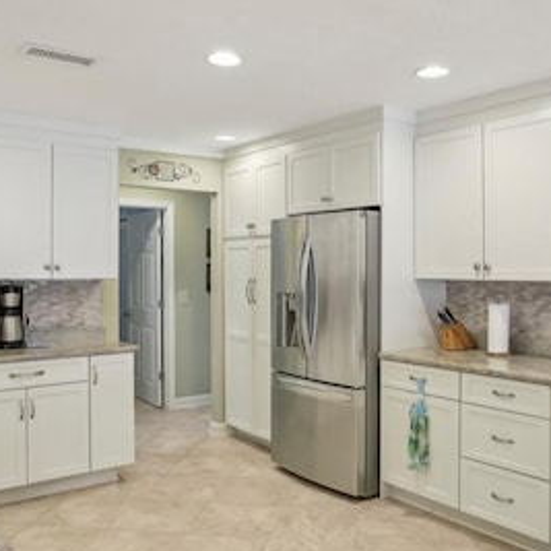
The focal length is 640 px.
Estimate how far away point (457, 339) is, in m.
3.820
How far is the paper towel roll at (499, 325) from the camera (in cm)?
361.5
